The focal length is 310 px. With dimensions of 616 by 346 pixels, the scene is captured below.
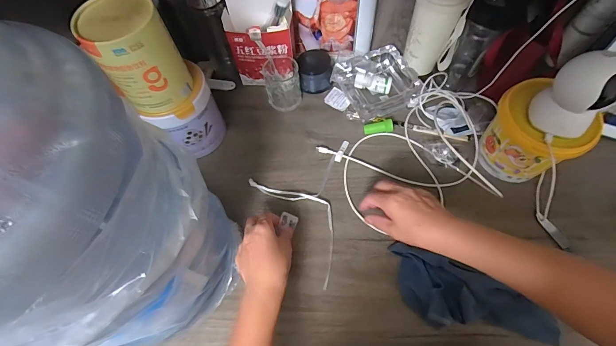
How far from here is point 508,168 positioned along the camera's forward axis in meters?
0.515

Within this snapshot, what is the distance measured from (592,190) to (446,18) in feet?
1.257

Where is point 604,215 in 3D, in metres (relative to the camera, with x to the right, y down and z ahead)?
(0.488, 0.070, 0.513)

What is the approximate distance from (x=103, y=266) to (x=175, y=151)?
141 mm

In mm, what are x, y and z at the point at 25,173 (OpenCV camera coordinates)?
(-157, 0, 173)

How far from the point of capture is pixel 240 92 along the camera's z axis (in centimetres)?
67.3

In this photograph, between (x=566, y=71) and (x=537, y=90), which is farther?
(x=537, y=90)

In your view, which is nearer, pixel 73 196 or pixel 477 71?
pixel 73 196

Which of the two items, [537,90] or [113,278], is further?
[537,90]

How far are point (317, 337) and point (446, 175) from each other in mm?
344

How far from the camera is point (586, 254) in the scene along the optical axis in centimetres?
49.3

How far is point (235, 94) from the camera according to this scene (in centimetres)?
67.3

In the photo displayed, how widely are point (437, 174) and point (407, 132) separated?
3.94 inches

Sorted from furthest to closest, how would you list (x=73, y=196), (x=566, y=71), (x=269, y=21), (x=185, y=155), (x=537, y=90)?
(x=269, y=21), (x=537, y=90), (x=566, y=71), (x=185, y=155), (x=73, y=196)

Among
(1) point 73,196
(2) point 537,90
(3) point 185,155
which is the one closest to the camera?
(1) point 73,196

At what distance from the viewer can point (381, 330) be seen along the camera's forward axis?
46.0cm

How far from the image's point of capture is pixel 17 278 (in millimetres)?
171

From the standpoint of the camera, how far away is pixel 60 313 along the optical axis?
214mm

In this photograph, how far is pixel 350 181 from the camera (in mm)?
564

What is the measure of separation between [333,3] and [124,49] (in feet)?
1.228

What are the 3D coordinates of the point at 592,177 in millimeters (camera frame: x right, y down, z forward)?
(488, 7, 534)

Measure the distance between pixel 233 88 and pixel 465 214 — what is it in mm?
520

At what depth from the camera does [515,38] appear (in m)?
0.512
